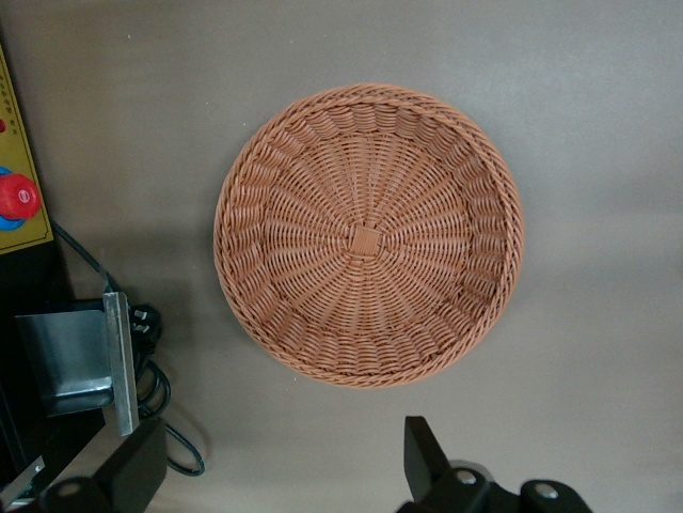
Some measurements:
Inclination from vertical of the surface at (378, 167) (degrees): 89°
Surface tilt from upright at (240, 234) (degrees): 32°
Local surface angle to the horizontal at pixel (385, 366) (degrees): 52°
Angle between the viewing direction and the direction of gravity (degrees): 14°
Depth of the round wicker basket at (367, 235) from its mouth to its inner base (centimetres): 4 cm
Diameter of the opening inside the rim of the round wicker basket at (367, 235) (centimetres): 27 cm
